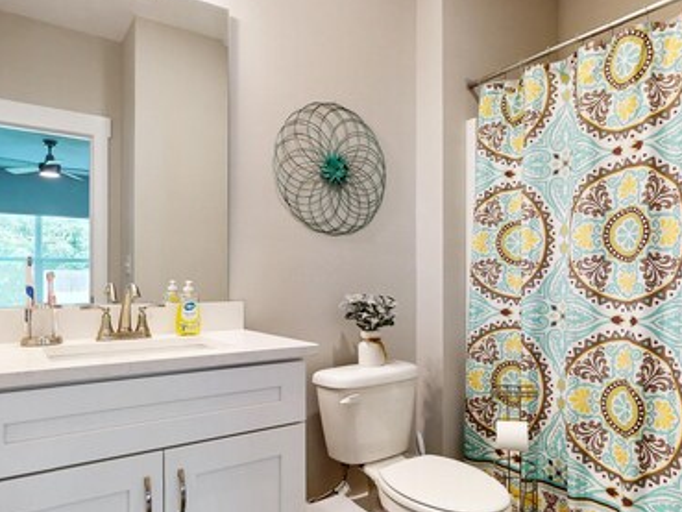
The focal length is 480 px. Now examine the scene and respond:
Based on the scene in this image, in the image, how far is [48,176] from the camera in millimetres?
1351

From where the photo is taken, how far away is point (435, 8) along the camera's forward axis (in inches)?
89.1

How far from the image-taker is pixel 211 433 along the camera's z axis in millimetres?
1155

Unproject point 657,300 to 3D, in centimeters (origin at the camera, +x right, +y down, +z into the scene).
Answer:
(101, 15, 172)

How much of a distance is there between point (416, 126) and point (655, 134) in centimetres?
91

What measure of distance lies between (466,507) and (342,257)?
1012mm

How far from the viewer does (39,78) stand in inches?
53.2

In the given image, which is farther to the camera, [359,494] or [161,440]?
[359,494]

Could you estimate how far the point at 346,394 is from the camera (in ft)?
5.65

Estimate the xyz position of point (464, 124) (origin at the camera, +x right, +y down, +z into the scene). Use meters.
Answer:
(0.54, -0.59, 2.31)

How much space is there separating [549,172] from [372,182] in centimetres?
69

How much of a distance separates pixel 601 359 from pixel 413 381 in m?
0.65

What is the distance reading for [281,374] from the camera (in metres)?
1.31

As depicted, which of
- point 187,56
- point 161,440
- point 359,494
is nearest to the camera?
point 161,440

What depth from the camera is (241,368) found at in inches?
48.3

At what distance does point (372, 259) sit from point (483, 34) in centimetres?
119

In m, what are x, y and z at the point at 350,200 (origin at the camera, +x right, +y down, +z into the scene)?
(0.02, -0.23, 2.07)

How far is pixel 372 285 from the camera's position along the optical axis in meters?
2.14

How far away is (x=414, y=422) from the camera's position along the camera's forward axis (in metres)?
2.12

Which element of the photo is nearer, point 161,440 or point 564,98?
point 161,440

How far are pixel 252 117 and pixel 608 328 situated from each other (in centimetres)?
148

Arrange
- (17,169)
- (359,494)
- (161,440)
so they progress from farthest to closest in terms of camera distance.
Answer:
1. (359,494)
2. (17,169)
3. (161,440)

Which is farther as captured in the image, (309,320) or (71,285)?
(309,320)
